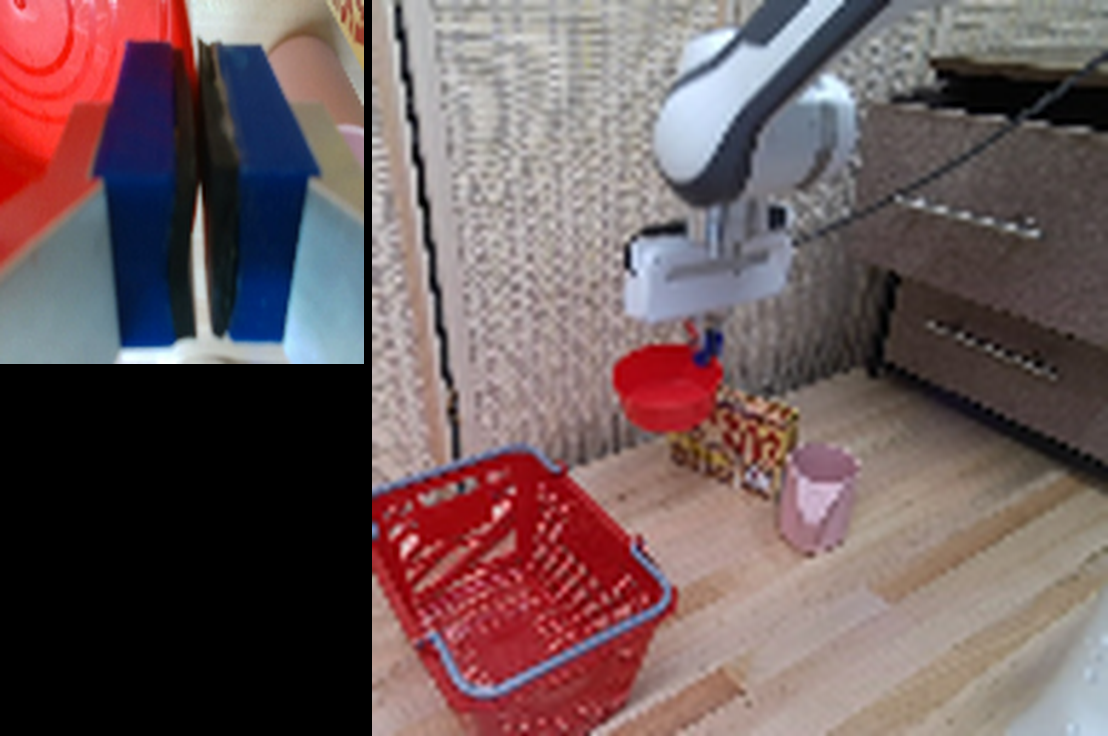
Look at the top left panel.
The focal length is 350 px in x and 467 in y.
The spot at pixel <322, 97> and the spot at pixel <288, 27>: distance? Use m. About 0.076 m, straight-line.
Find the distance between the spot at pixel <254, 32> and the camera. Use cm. It's about 28.3 cm away.
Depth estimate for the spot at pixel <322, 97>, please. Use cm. 22.5 cm from the camera.
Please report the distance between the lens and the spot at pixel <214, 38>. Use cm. Looks like 28.6 cm.
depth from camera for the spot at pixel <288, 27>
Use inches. Somewhere near 11.0 in.
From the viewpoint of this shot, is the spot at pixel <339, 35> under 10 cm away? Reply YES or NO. NO
